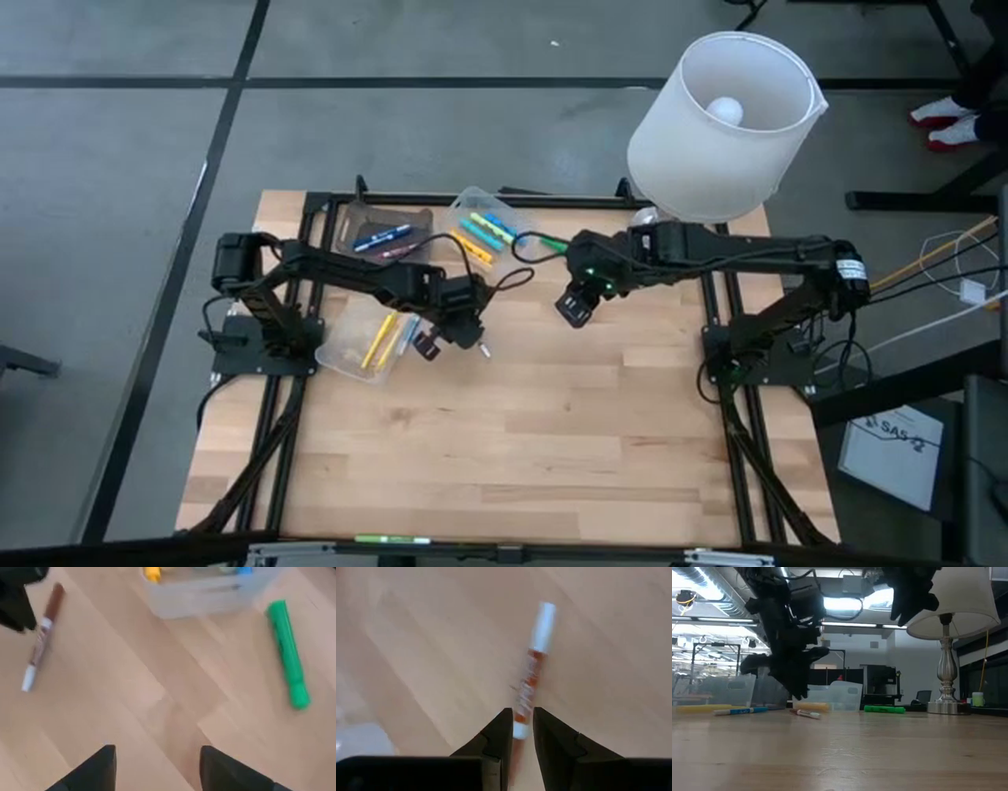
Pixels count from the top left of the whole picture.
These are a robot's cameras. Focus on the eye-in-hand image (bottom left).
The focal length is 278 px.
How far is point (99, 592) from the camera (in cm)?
33.8
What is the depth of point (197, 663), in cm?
31.9
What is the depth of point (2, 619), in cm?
27.8
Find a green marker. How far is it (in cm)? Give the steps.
Position in the image: (287, 653)
Edge pixels: (274, 601), (302, 709)
Size in the image = √((302 − 274)² + (709 − 601)²) = 112 px
True size ≈ 12.3 cm
Depth = focal length × true size ÷ size in the image = 278 × 12.3 ÷ 112 = 30.5 cm
